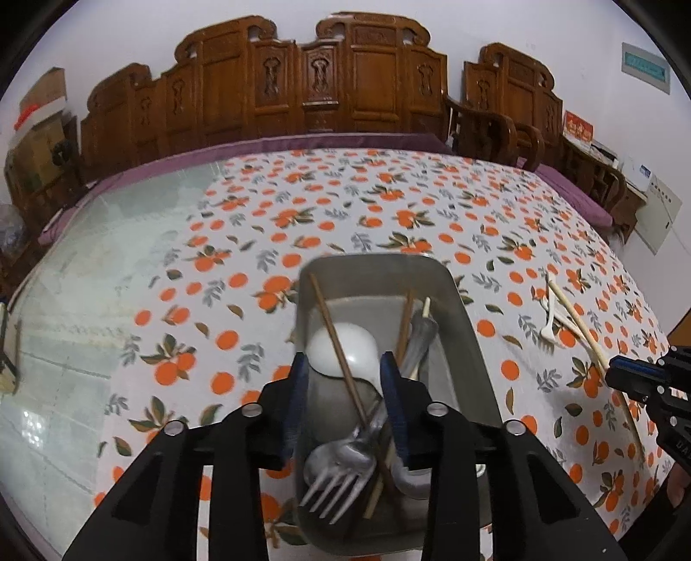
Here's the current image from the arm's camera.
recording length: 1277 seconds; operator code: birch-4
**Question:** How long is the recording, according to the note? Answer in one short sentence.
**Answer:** The recording is 1277 seconds long.

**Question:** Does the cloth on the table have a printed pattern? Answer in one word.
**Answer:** Yes

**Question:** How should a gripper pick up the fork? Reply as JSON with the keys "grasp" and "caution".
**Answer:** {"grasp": "close gently on the handle", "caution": "keep clear of the prongs and avoid dragging nearby utensils"}

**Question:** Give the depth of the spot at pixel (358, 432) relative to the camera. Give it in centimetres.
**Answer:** roughly 17.1cm

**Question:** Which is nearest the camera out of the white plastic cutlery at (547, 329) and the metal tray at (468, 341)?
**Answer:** the metal tray

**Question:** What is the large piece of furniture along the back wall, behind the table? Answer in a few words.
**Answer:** A carved wooden bench

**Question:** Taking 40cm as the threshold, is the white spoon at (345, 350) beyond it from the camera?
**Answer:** no

